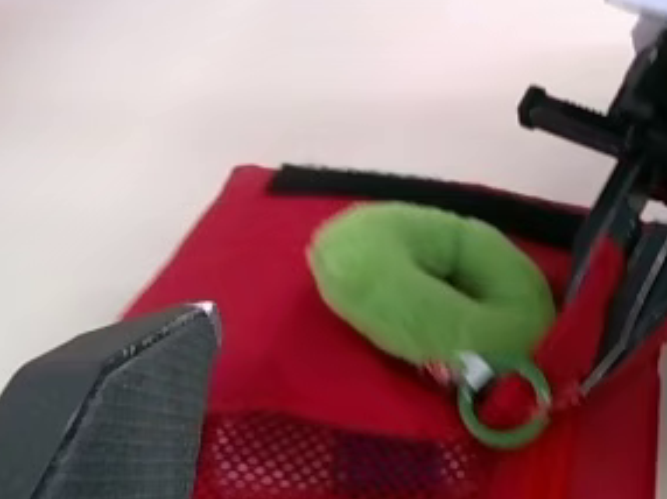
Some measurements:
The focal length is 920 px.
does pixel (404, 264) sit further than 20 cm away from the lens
Yes
